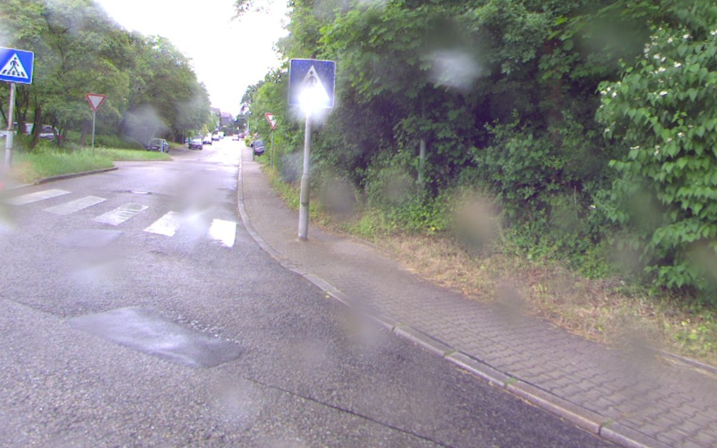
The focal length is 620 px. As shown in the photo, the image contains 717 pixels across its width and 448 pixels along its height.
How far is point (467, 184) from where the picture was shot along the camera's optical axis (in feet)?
33.3

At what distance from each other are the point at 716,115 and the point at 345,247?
6407mm

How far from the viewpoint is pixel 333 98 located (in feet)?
37.1

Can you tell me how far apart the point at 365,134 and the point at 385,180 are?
151 centimetres

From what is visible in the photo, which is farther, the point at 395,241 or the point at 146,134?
the point at 146,134

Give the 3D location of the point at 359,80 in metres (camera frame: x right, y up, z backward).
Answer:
(0.02, 2.50, -11.22)

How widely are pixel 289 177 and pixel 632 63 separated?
52.1 feet

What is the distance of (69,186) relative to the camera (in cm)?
1746

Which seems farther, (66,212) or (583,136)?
(66,212)

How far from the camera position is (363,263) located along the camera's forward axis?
956 cm

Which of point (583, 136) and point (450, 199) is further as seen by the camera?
point (450, 199)

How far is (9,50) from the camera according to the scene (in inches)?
741

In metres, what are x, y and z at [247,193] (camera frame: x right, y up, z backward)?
(-3.82, 1.06, -22.01)

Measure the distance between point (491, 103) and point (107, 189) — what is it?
1140 cm

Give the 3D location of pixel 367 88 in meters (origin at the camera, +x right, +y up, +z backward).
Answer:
(0.17, 2.19, -10.42)

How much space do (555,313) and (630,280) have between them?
115 centimetres

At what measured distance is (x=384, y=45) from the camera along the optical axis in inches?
397

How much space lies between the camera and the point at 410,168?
468 inches

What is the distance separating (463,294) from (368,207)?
5.31m

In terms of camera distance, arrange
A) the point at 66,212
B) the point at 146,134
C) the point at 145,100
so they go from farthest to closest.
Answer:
the point at 146,134
the point at 145,100
the point at 66,212

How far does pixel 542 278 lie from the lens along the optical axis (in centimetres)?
806

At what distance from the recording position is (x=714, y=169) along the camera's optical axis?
5823mm

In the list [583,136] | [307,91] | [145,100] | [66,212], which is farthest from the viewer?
[145,100]
